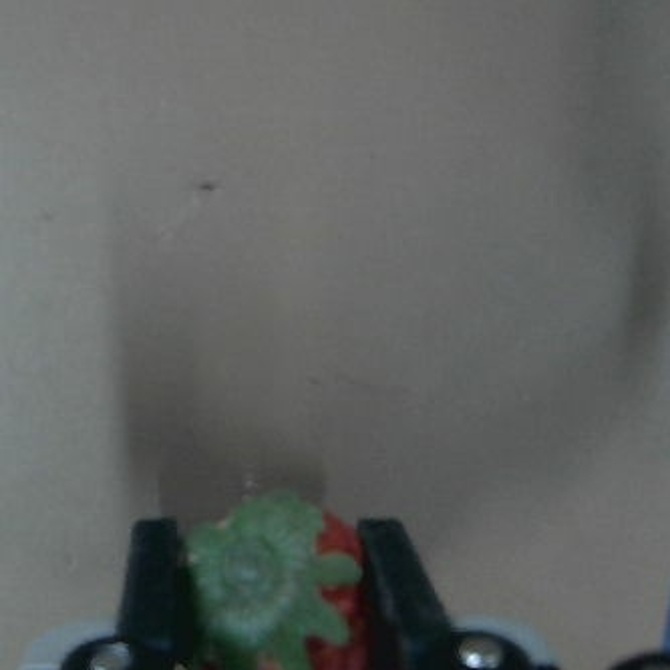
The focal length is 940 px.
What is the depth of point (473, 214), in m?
0.149
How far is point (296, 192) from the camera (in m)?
0.146
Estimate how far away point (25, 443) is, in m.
0.154
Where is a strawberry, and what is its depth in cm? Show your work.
Pixel: (276, 570)
Edge pixels: (195, 609), (362, 606)
Span in the image = √((362 - 195)² + (609 - 606)²) = 167 px
True span ≈ 2.4 cm
Depth = focal length · true span / span in the image = 940 · 2.4 / 167 = 13.5 cm
